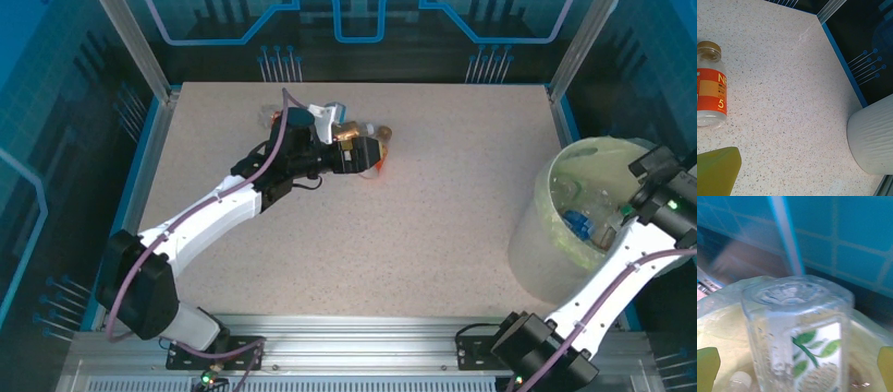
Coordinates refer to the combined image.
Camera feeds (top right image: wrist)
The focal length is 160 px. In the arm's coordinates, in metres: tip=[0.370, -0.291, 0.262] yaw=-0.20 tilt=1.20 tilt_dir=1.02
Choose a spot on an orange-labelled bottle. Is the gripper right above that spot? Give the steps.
Orange-labelled bottle: pixel (706, 92)
Going straight down, the gripper lands at: (715, 184)
Gap right in the image ≈ -0.066 m
Gap up in the image ≈ 0.115 m
Image right, in the arm's axes = (cos(yaw), sin(yaw)) = (cos(-0.20), sin(-0.20)) = (0.980, -0.199)
Image up, in the arm's axes = (-sin(yaw), cos(yaw)) = (0.199, 0.980)
Move = gap right × image right + gap up × image up = -0.066 × (0.980, -0.199) + 0.115 × (0.199, 0.980) = (-0.042, 0.126) m
New position = tip + move = (0.370, -0.291) + (-0.042, 0.126) = (0.328, -0.165) m
Distance to move = √((-0.042)² + 0.126²) = 0.133 m
Lined up (within 0.02 m)? 0.133 ≥ 0.02, so no
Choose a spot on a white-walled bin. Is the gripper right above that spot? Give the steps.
White-walled bin: pixel (890, 135)
Going straight down, the gripper lands at: (715, 184)
Gap right in the image ≈ 0.329 m
Gap up in the image ≈ 0.127 m
Image right, in the arm's axes = (cos(yaw), sin(yaw)) = (cos(-0.20), sin(-0.20)) = (0.980, -0.199)
Image up, in the arm's axes = (-sin(yaw), cos(yaw)) = (0.199, 0.980)
Move = gap right × image right + gap up × image up = 0.329 × (0.980, -0.199) + 0.127 × (0.199, 0.980) = (0.348, 0.059) m
New position = tip + move = (0.370, -0.291) + (0.348, 0.059) = (0.718, -0.232) m
Distance to move = √(0.348² + 0.059²) = 0.353 m
Lined up (within 0.02 m)? 0.353 ≥ 0.02, so no
